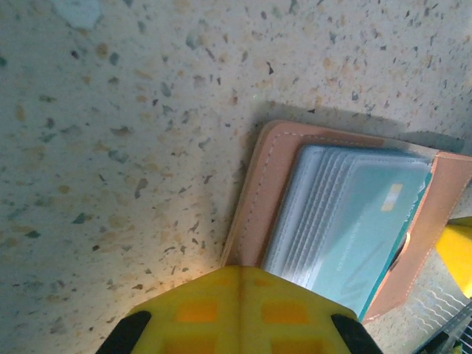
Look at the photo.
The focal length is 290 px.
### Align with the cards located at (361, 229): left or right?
It's right for the cards located at (361, 229).

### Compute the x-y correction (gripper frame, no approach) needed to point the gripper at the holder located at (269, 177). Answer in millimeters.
Go 8 millimeters right and 36 millimeters up.

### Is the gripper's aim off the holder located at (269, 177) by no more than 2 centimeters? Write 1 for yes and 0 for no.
0

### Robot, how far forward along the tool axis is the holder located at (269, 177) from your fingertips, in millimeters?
5 millimeters forward.

